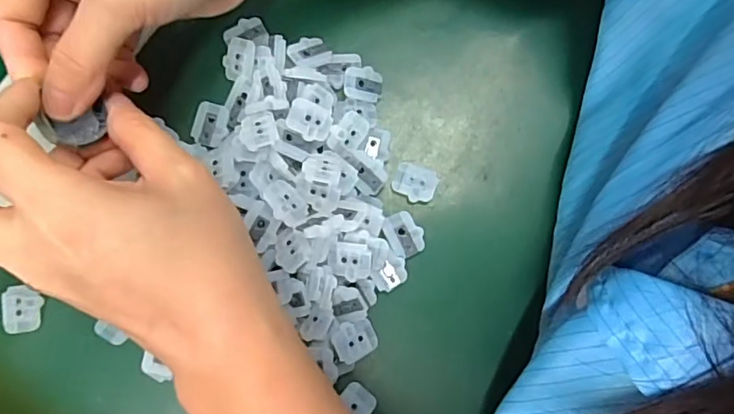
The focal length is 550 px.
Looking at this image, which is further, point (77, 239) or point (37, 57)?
point (37, 57)

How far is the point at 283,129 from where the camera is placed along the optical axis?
0.847ft

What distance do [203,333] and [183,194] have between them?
5.0 centimetres

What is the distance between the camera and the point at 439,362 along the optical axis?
0.874 ft

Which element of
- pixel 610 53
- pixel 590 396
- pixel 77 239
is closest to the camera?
pixel 77 239

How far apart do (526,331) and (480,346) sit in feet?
0.08

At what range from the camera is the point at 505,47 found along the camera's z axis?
294mm

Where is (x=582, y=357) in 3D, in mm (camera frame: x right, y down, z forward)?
(76, 53, 199)

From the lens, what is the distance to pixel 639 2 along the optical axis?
23.7 centimetres

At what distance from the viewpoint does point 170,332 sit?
0.20 m

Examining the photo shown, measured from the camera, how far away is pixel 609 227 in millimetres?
206

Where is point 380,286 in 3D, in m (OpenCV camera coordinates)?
(0.006, 0.038, 0.266)

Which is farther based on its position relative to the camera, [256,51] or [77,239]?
[256,51]

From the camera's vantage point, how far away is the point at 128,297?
189 millimetres

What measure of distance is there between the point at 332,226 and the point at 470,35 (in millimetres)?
132

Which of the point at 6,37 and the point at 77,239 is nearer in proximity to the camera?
the point at 77,239

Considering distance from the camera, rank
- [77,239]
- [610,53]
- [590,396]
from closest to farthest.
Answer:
[77,239] → [590,396] → [610,53]

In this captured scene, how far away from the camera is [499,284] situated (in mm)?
273

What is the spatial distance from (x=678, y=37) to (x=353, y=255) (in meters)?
0.16

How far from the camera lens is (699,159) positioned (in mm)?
179

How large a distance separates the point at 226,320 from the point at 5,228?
0.257 ft

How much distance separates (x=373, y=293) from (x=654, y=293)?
4.85 inches

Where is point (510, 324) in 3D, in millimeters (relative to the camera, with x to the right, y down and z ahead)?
(68, 56, 270)
